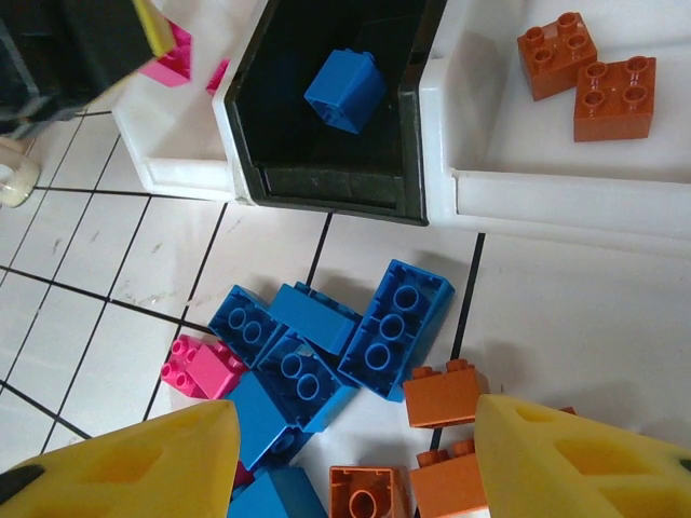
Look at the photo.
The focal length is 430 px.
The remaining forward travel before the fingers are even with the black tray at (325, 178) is 6.5 in.
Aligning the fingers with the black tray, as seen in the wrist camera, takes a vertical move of 0.4 in up.
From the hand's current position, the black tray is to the left.
